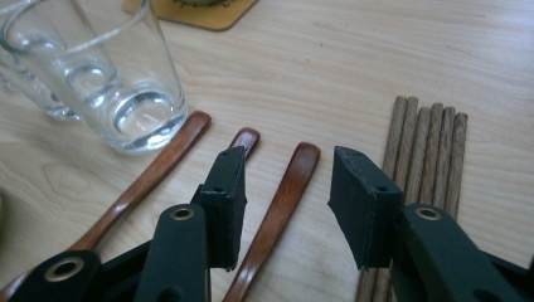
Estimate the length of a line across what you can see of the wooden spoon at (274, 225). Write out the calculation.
Physical size ≈ 1.2 cm
Edges: (263, 220), (282, 229)
Size in the image = √((282 - 263)² + (229 - 220)²) = 21 px
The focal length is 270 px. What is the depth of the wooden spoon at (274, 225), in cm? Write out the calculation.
Distance = focal length × physical size / size in the image = 270 × 1.2 / 21 = 15.4 cm
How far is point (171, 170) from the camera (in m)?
0.179
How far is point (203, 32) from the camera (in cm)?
27.1
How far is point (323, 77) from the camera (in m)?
0.218
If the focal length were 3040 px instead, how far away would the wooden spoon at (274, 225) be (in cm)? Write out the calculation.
Distance = focal length × physical size / size in the image = 3040 × 1.2 / 21 = 173.7 cm
